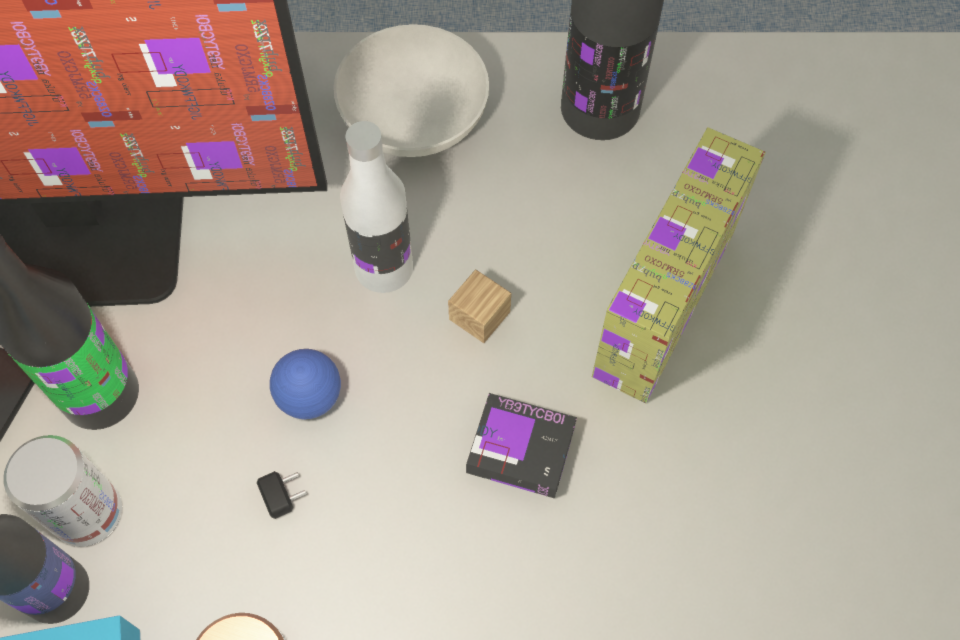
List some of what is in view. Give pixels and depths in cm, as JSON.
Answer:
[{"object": "cube", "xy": [479, 306], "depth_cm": 109.7}, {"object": "box", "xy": [675, 264], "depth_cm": 99.6}]

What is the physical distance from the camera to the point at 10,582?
88.5 centimetres

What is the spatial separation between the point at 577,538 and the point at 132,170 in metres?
0.540

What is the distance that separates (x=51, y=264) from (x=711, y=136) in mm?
668

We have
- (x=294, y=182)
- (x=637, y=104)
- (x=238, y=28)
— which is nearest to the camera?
(x=238, y=28)

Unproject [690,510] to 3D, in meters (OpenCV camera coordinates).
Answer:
(0.195, 0.177, 1.054)

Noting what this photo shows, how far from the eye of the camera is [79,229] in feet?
3.850

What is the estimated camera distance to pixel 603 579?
3.365ft

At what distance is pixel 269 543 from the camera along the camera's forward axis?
104.0 centimetres

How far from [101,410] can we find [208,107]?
0.300 meters

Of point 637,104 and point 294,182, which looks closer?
point 294,182

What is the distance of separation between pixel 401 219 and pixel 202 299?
241mm

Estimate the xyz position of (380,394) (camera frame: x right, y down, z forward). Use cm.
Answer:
(-9.7, 7.2, 110.4)

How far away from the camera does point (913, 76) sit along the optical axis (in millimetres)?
1272

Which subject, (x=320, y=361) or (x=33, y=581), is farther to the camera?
(x=320, y=361)

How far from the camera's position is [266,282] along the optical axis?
1158 millimetres

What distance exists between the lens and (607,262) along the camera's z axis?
116.8 centimetres

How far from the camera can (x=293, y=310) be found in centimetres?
114.4
